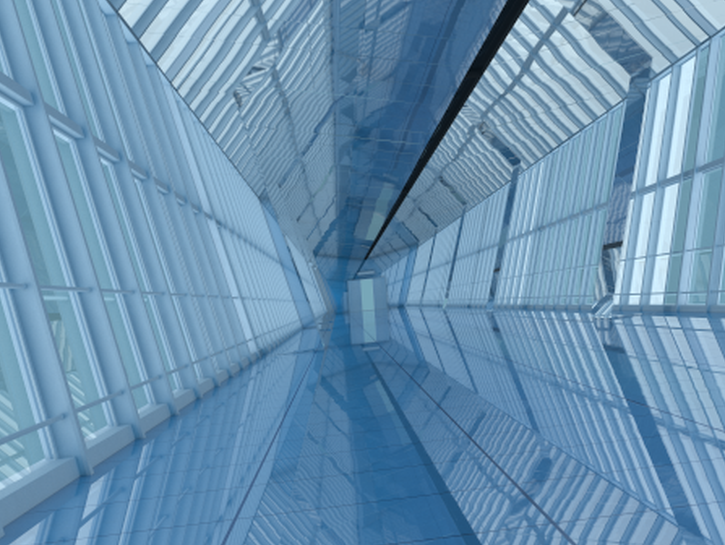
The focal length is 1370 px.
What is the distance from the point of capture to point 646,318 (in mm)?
22069

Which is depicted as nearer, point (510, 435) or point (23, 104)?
point (510, 435)

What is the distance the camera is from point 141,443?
9.39 meters

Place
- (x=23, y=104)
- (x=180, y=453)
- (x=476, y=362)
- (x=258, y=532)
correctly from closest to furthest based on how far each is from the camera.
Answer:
(x=258, y=532), (x=180, y=453), (x=23, y=104), (x=476, y=362)

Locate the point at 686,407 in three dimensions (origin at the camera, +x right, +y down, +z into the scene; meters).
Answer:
(1.68, 0.67, 7.59)

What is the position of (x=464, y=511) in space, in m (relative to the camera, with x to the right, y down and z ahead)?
(0.35, 0.74, 5.02)

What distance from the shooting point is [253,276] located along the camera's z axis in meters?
24.3

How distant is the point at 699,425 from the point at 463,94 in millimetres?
16513

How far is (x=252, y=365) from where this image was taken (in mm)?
20664

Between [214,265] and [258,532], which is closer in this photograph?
[258,532]

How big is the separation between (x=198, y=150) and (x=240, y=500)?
18.7m

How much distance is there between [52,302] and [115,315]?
32.4 inches

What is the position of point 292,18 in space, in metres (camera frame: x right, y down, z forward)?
(-0.89, -2.99, 16.97)

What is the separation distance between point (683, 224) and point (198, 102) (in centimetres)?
2051

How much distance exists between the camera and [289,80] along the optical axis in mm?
22074

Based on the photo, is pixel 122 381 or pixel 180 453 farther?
pixel 122 381

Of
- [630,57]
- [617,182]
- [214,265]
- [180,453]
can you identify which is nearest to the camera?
[180,453]

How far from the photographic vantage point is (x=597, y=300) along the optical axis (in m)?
25.9

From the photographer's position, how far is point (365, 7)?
1580 centimetres

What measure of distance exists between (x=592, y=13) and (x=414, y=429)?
393 inches

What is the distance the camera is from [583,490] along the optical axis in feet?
16.9

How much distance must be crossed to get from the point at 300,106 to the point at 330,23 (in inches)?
317

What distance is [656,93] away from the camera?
24485 millimetres
